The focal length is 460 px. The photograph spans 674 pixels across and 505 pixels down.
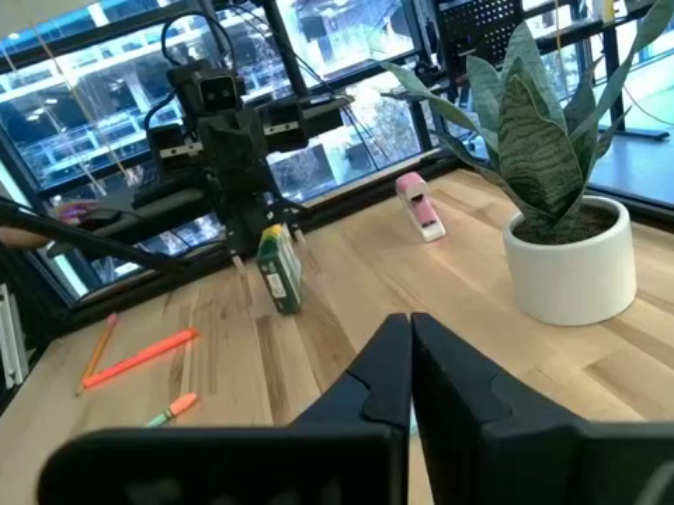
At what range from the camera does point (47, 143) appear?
3.610 metres

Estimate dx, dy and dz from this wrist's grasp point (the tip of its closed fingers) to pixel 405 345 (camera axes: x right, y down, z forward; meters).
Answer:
(-0.006, -0.002, -0.023)

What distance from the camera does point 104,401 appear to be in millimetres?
504

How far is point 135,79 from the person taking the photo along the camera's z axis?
363.1cm

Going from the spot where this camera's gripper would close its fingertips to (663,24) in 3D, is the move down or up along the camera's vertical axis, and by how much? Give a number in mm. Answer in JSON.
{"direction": "up", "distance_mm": 160}

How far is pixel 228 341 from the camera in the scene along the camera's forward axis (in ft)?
1.732

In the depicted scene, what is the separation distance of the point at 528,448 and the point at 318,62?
3882 millimetres

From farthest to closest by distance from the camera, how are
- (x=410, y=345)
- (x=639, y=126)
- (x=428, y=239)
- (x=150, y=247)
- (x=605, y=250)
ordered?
(x=639, y=126)
(x=150, y=247)
(x=428, y=239)
(x=605, y=250)
(x=410, y=345)

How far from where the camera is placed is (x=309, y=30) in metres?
3.523

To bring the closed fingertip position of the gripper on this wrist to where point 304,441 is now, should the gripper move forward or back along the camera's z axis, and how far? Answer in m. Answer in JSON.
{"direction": "back", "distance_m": 0.073}

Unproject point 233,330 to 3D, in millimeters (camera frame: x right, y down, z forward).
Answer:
(-121, 92, 548)

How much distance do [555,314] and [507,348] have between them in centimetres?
4.7

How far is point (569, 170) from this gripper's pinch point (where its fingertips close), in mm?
258

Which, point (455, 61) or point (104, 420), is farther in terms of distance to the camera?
point (455, 61)

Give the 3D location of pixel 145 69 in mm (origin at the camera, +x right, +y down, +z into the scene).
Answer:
(-1472, -1414, 3629)

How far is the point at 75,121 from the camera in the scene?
360.3 cm

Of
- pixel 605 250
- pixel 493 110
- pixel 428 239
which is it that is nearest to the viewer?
pixel 605 250

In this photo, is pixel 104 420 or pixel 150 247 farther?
pixel 150 247

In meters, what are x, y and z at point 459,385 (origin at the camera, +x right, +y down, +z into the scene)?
(0.019, 0.020, 0.068)

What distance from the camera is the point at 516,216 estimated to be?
39.3 cm

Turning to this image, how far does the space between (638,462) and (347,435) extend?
0.023 metres

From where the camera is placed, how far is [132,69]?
361.2 cm

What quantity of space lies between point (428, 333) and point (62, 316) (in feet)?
2.604

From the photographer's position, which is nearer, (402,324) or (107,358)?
(402,324)

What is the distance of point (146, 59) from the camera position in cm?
361.3

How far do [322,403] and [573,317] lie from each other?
340 mm

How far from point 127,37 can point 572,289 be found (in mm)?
4109
